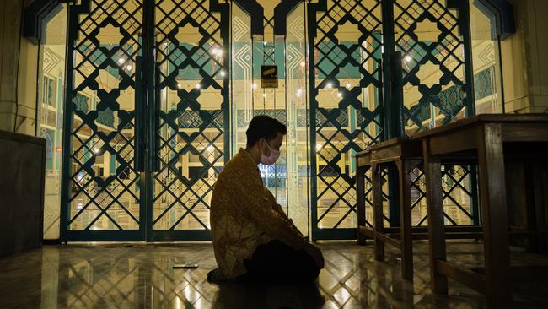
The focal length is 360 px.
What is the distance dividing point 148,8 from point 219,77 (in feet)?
3.90

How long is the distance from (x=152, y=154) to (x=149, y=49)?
1246 mm

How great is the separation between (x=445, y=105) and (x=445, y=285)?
2.73 meters

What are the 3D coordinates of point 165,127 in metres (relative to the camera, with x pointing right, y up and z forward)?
(-1.29, 0.33, 4.25)

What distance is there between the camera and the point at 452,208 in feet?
17.2

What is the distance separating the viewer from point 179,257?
333cm

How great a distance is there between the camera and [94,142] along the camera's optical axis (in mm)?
4219

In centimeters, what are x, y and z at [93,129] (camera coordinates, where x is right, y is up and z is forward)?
(-212, 29, 418)

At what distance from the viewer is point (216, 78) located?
168 inches

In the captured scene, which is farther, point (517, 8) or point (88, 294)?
point (517, 8)

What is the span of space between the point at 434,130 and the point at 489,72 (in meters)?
3.10

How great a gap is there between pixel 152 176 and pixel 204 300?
240cm

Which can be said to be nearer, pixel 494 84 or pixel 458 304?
pixel 458 304

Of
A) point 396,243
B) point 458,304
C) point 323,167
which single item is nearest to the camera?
point 458,304

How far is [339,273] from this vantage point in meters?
2.68

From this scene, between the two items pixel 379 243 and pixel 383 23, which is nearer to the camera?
pixel 379 243

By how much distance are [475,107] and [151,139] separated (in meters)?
3.82

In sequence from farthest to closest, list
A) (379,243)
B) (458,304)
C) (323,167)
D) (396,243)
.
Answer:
(323,167), (379,243), (396,243), (458,304)

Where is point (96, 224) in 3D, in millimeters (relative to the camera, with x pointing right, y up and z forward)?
(-2354, -923, 4723)

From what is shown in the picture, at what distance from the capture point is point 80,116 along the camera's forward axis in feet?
13.8

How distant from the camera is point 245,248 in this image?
2295mm

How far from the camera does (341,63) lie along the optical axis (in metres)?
4.27

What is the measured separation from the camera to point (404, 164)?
2457 millimetres
